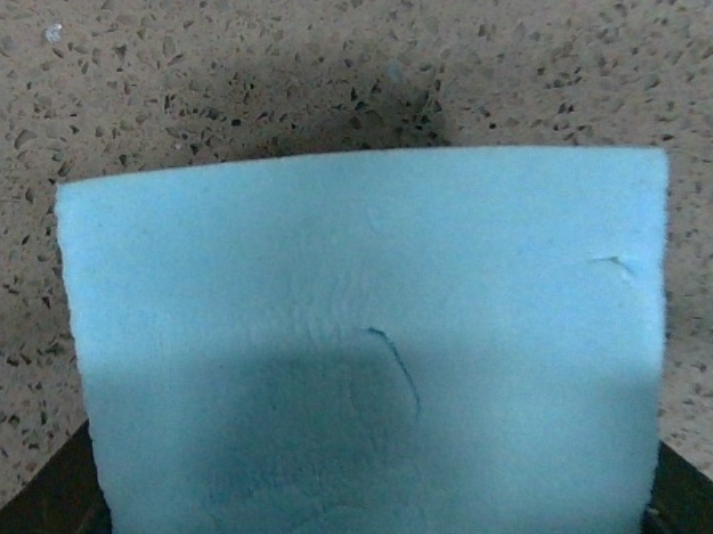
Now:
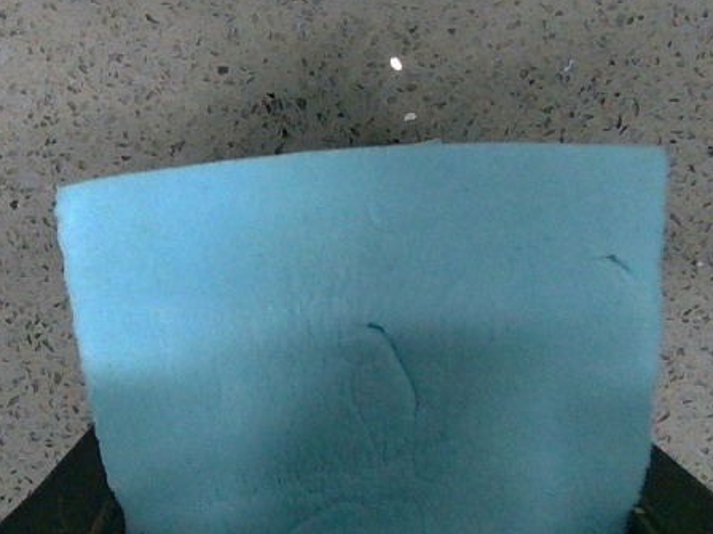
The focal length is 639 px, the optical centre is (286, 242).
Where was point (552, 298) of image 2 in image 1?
moved
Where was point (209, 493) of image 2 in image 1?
moved
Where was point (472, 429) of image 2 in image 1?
moved
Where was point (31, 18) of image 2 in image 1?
out of view
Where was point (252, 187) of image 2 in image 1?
moved
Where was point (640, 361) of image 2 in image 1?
moved
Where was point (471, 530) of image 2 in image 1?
moved
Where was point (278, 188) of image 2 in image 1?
moved
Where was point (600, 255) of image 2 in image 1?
moved
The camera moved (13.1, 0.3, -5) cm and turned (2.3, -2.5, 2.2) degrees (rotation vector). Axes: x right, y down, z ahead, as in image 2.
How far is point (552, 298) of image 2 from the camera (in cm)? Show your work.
Same point in image 1: it moved, so can't triangulate
Estimated depth ≈ 6.4 cm
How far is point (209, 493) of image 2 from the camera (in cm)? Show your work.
Same point in image 1: it moved, so can't triangulate
Estimated depth ≈ 6.6 cm
